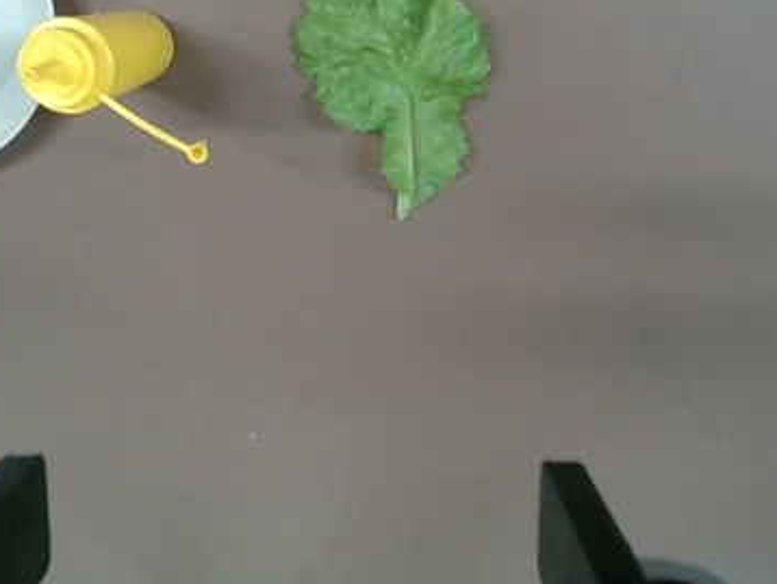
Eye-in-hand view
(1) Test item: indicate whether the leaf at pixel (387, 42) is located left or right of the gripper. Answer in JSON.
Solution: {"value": "right"}
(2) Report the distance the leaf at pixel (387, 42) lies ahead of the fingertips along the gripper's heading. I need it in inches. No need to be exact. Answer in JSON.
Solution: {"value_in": 15}
